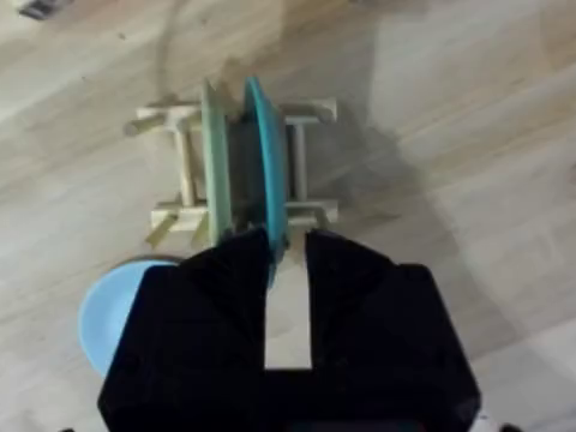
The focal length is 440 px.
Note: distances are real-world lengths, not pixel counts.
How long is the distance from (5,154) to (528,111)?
35.5 centimetres

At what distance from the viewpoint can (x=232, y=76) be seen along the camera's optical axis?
28.5cm

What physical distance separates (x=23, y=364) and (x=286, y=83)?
0.962ft

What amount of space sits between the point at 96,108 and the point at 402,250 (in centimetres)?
23.3

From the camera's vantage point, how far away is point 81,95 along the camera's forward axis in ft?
0.943

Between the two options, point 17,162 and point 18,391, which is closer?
point 17,162

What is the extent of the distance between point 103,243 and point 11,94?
11.5 centimetres

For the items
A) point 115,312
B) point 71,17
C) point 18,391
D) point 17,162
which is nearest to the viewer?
point 71,17

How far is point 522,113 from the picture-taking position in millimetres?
295

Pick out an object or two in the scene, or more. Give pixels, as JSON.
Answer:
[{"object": "turquoise plate", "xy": [267, 154]}]

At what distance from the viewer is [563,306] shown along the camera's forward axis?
1.099ft

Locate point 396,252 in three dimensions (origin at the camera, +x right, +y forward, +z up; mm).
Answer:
(79, 320, -27)

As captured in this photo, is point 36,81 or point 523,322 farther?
point 523,322

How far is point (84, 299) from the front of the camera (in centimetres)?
32.6

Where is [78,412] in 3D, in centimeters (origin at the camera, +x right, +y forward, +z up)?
(-16.9, 35.4, -15.8)

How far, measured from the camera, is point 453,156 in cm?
30.2

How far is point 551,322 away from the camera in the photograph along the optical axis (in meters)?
0.339

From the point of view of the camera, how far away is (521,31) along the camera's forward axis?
0.281 meters
